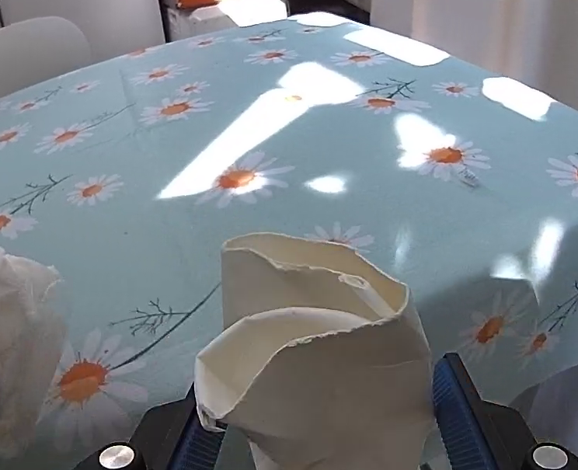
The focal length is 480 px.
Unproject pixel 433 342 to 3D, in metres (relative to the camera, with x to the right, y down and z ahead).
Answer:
(0.068, 0.051, 0.215)

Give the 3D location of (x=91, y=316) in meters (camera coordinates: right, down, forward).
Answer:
(-0.093, 0.037, 0.208)

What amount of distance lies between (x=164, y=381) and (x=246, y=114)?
25.3cm

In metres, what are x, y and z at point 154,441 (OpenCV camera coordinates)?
(-0.026, 0.039, 0.083)

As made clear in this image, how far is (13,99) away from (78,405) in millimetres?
548

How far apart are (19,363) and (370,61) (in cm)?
43.6

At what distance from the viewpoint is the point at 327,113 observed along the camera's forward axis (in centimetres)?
36.1

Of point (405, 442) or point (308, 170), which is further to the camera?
point (308, 170)

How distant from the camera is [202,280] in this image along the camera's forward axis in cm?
22.0

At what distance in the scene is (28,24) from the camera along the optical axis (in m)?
0.862

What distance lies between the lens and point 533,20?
0.634 metres

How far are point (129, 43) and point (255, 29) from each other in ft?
2.670

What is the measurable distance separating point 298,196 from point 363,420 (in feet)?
0.591

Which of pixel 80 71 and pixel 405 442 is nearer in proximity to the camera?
pixel 405 442

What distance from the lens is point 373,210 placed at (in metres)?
0.251

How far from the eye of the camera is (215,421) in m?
0.089

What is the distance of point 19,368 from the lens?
122mm

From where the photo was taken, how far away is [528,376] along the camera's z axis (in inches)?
11.86

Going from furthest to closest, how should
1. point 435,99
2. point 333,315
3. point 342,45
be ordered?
point 342,45, point 435,99, point 333,315

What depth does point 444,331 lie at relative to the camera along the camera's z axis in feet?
0.700

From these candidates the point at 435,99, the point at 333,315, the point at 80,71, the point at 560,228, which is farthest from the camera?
the point at 80,71

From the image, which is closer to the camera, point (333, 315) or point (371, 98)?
point (333, 315)

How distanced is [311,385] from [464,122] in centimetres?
29.4
